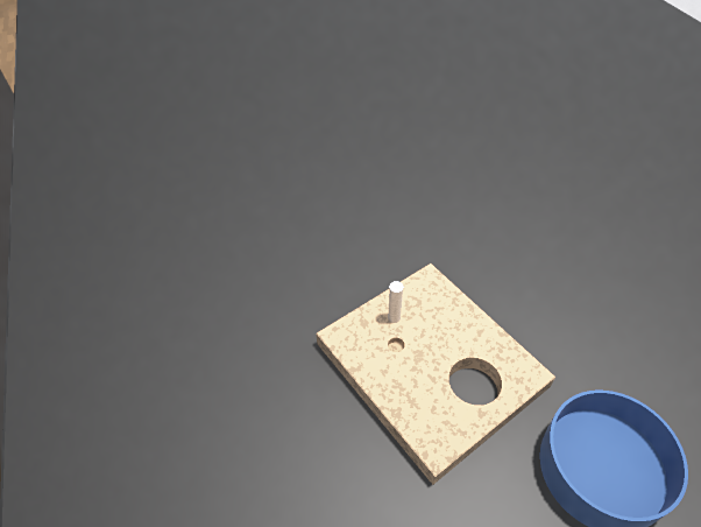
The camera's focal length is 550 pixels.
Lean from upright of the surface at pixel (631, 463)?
90 degrees
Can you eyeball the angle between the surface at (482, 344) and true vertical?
90 degrees
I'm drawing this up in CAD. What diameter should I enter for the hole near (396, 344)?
0.4 in
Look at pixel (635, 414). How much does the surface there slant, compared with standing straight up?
1 degree
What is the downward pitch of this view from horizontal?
49 degrees
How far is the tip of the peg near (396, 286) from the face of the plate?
1.1 in
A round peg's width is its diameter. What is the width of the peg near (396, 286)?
0.3 in
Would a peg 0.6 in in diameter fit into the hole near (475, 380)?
yes
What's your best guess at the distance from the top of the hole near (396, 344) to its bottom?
0.2 in
